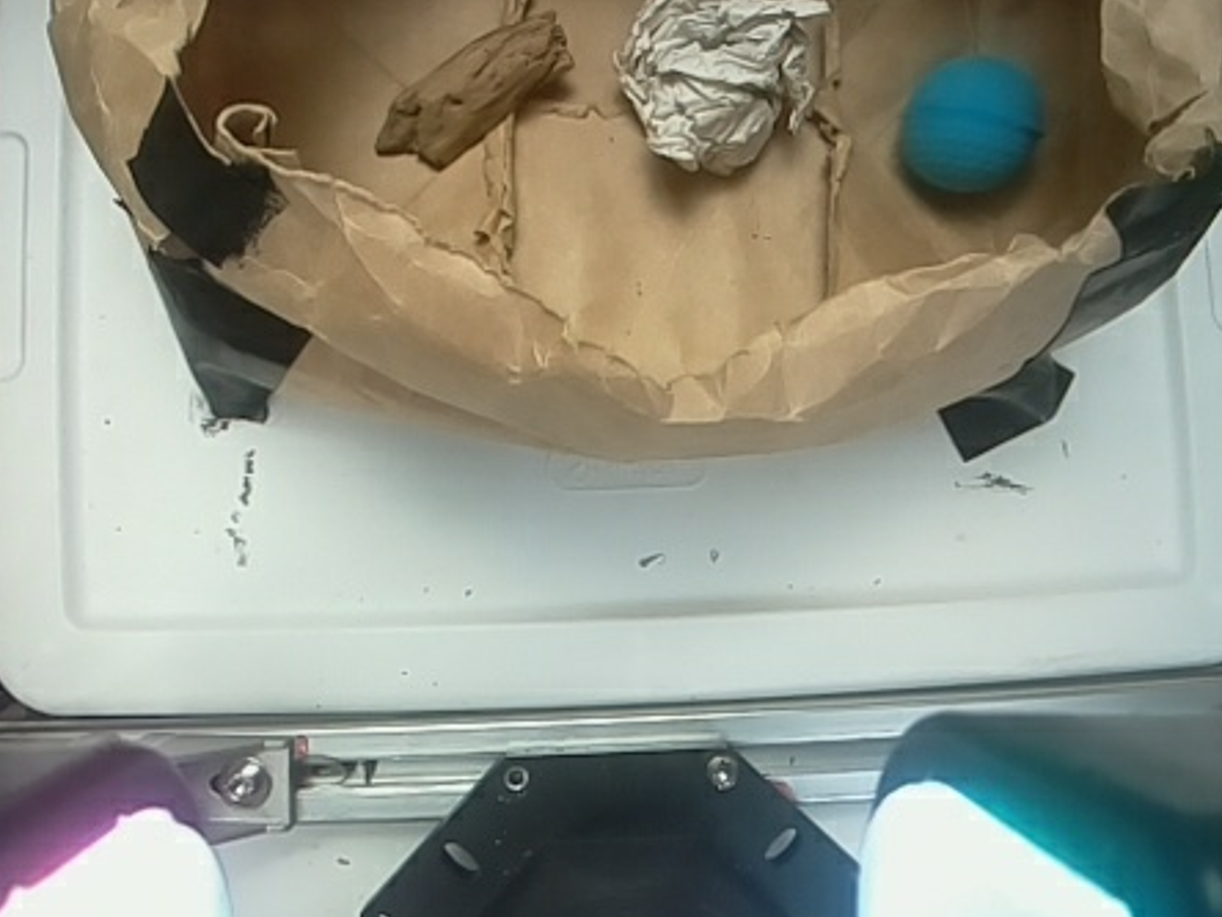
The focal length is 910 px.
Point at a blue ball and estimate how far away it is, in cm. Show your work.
Location: (975, 117)
Opposite edges: (904, 123), (1041, 123)
Span in pixels = 1041 − 904 = 137 px
True span ≈ 3.7 cm
Depth = focal length × true span / span in pixels = 910 × 3.7 / 137 = 24.6 cm
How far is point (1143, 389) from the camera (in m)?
0.281
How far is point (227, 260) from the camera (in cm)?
17.8
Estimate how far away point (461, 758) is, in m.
0.279
